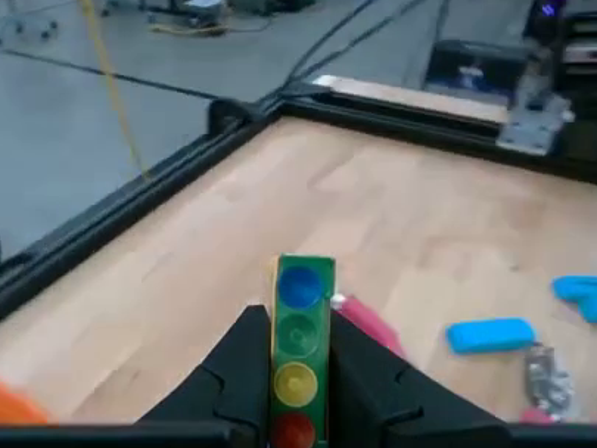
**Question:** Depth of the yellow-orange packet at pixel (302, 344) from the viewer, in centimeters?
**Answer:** 8.2 cm from the camera.

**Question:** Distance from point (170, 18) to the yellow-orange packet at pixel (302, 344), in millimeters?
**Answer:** Just about 4919 mm.

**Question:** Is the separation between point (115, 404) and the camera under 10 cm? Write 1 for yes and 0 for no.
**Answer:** 0

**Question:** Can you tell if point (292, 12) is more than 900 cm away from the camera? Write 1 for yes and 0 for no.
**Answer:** 0

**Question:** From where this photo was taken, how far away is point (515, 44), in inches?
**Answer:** 134.5 in or so.

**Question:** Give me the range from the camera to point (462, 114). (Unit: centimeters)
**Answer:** Roughly 68.9 cm.

